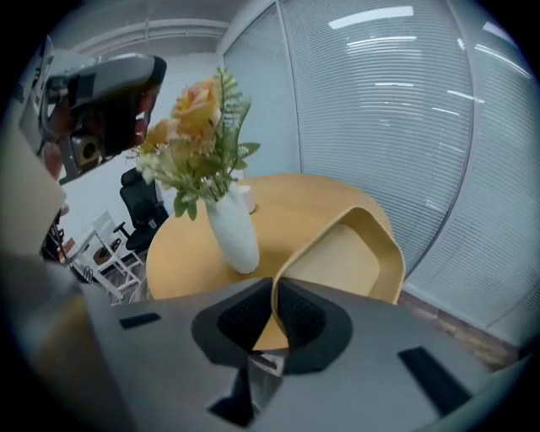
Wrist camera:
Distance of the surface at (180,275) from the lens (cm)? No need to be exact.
From the viewpoint of this photo, the surface at (180,275) is 25 centimetres away.
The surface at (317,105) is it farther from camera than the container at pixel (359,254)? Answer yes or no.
Yes.
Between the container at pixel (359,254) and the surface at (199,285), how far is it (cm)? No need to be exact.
The real-world distance between the surface at (199,285) and the container at pixel (359,254) is approximately 30 centimetres.
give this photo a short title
gripper holding a tray by a table
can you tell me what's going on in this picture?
a gripper has hold of a tan tray near a round wooden table with a white vase of flowers on it, in a room with glass walls and blinds.
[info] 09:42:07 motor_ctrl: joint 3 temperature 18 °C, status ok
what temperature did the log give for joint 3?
18 °C
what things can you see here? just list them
vase, flowers, round table, tray, office chair, blinds, gripper
